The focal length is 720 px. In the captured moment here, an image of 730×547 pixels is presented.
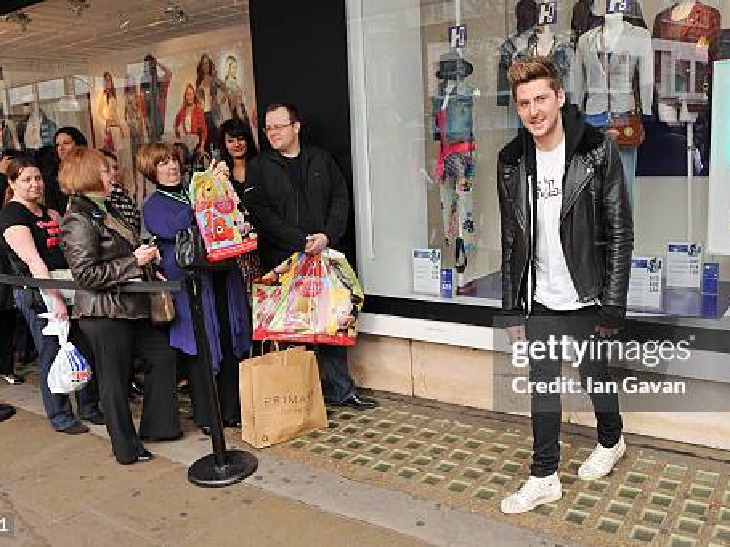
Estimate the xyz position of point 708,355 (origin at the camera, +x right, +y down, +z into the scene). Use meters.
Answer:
(1.62, 0.39, 3.31)

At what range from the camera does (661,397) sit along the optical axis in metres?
3.51

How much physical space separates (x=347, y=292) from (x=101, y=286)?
1285 millimetres

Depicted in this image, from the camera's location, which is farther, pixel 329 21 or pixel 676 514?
pixel 329 21

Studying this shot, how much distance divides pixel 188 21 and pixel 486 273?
3.51 m

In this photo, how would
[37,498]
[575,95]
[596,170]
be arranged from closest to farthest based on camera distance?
1. [596,170]
2. [37,498]
3. [575,95]

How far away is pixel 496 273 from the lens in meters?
4.35

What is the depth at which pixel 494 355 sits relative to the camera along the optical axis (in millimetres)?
4001

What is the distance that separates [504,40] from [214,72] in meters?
2.72

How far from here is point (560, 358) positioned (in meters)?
2.99

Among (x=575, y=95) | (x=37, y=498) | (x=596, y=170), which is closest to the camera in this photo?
(x=596, y=170)

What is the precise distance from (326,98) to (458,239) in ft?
4.06

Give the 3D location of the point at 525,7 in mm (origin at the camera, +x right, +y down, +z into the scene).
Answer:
(964, -1599, 4258)

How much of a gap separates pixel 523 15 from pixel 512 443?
2.52 meters

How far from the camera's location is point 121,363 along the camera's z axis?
370cm

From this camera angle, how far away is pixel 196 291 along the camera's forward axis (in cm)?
339

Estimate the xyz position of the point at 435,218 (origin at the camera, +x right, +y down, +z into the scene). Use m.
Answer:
(0.46, -0.36, 4.69)

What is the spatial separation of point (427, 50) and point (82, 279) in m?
2.52

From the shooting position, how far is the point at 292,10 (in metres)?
4.44

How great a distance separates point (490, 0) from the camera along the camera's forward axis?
438 cm

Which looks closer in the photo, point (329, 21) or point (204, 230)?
point (204, 230)

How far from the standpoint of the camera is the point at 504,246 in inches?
121
